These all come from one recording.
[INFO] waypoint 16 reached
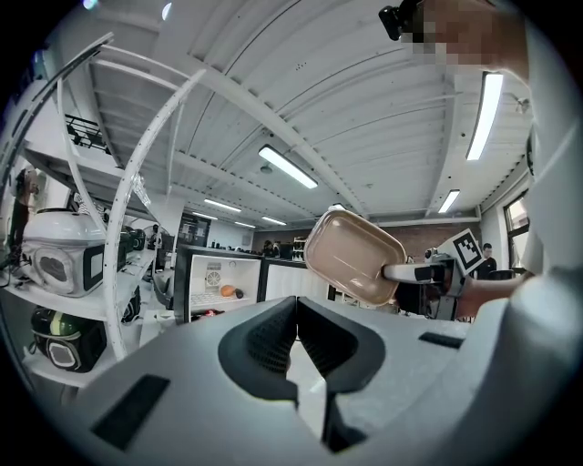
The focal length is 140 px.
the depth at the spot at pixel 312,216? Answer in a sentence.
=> The spot at pixel 312,216 lies at roughly 16.2 ft from the camera.
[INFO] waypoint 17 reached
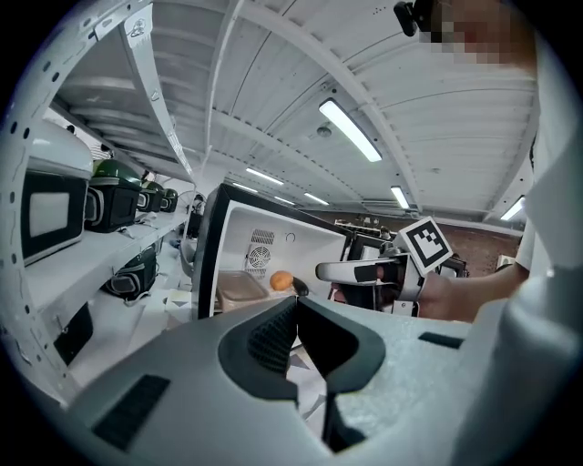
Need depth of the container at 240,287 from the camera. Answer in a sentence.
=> The z-distance from the camera to the container at 240,287 is 1.0 ft.
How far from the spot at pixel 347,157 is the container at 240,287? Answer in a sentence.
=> The Euclidean distance from the container at 240,287 to the spot at pixel 347,157 measures 9.8 ft.
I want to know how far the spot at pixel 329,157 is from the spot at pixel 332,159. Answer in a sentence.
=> A string stretched from the spot at pixel 329,157 to the spot at pixel 332,159 would measure 0.4 ft.
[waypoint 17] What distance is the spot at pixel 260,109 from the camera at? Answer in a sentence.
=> The distance from the camera to the spot at pixel 260,109 is 5.7 ft.
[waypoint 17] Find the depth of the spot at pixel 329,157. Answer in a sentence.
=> Along the camera's viewing axis, the spot at pixel 329,157 is 8.8 ft out.
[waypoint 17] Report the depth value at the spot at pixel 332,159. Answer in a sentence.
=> The picture puts the spot at pixel 332,159 at a depth of 9.1 ft.
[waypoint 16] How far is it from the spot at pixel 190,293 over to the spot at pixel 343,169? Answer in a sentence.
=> A string stretched from the spot at pixel 190,293 to the spot at pixel 343,169 would measure 8.9 ft.
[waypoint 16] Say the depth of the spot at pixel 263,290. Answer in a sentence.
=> Relative to the camera, the spot at pixel 263,290 sits at a depth of 2.4 ft.
